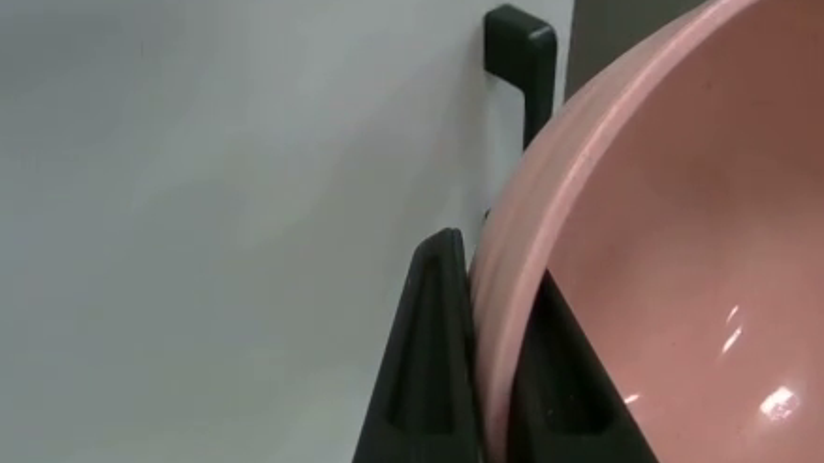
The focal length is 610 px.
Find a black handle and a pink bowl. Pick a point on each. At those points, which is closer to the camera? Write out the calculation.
Black handle: at (520, 36), depth ≈ 19.7 cm
Pink bowl: at (766, 200), depth ≈ 14.8 cm
Comparison: 14.8 < 19.7
Closer: pink bowl
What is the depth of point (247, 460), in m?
0.24
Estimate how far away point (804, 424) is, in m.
0.16
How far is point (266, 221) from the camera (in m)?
0.18
